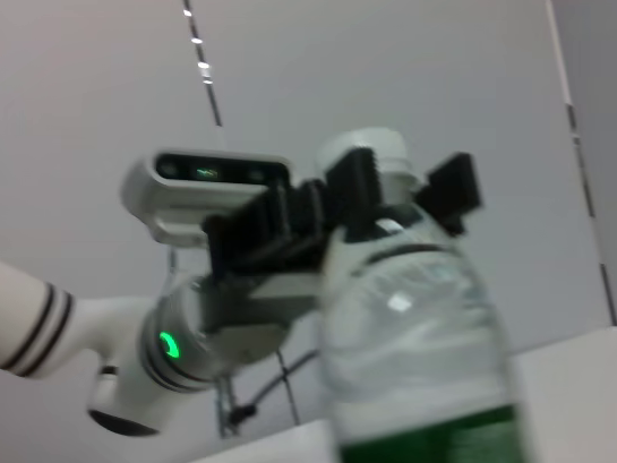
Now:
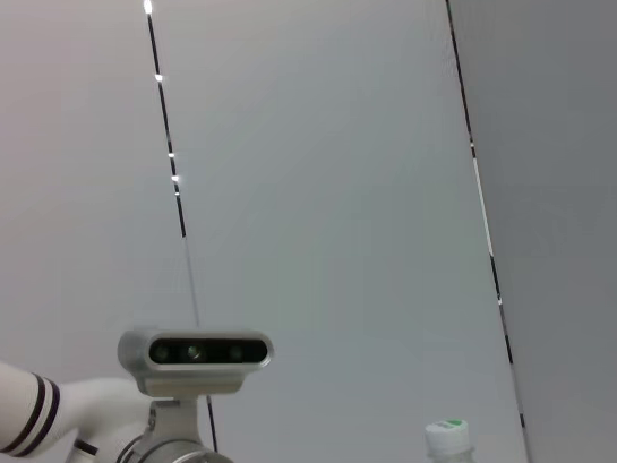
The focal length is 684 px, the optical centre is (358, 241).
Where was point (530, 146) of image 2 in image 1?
out of view
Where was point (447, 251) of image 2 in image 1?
[511, 91]
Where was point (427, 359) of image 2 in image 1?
[493, 216]
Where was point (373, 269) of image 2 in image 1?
[425, 120]
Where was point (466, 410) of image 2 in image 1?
[540, 268]
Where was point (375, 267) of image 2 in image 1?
[427, 117]
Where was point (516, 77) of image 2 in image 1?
out of view
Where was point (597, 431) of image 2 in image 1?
out of view
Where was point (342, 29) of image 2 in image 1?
out of view
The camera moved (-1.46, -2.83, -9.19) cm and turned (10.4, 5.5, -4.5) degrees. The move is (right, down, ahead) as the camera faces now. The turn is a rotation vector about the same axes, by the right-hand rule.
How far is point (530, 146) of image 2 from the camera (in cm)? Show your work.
In image 1: out of view, so can't triangulate
Depth by eye ≈ 83.9 cm
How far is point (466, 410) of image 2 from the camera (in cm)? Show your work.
In image 1: (540, 268)
Lens distortion: small
With the camera's turn undone = (540, 268) rotated by (-10.4, -5.5, 4.5) degrees = (467, 405)
Shift in y = 405 − 410 = -5 px, too small to triangulate
Depth by eye ≈ 92.0 cm
